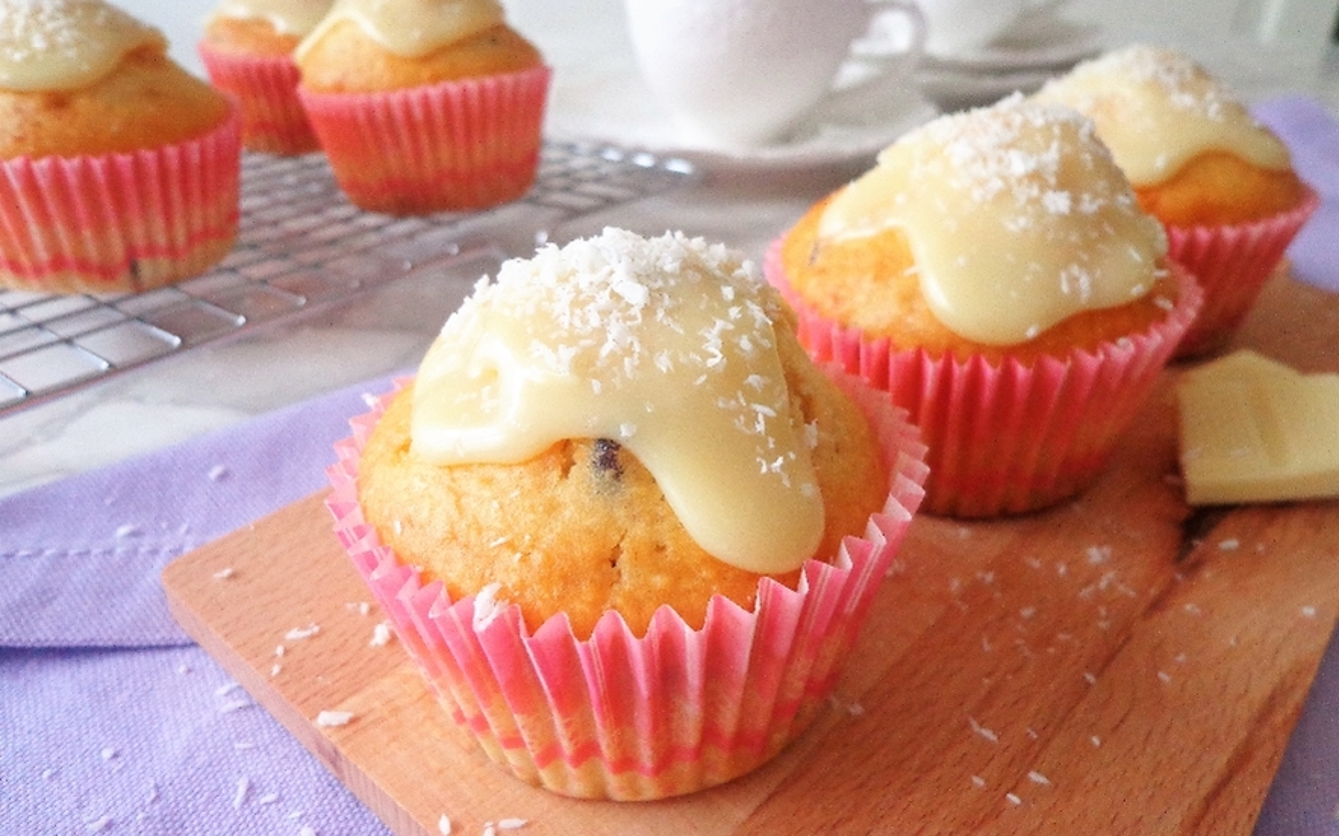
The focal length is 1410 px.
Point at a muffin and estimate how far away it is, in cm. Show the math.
Position in the image: (629, 515)
Opposite edges: (552, 247), (702, 788)
Apparent span = sqrt((702 - 552)^2 + (788 - 247)^2) = 561 px
Actual span ≈ 6.6 cm
Distance from the camera = focal length * actual span / apparent span = 1410 * 6.6 / 561 = 16.6 cm
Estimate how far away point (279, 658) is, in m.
0.191
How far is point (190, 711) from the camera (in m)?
0.190
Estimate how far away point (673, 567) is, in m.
0.161
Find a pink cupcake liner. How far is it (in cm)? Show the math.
Position in the image: (655, 674)
Opposite edges: (427, 674), (859, 629)
Apparent span = sqrt((859 - 427)^2 + (674 - 629)^2) = 434 px
Actual span ≈ 5.2 cm
Distance from the camera = focal length * actual span / apparent span = 1410 * 5.2 / 434 = 16.9 cm
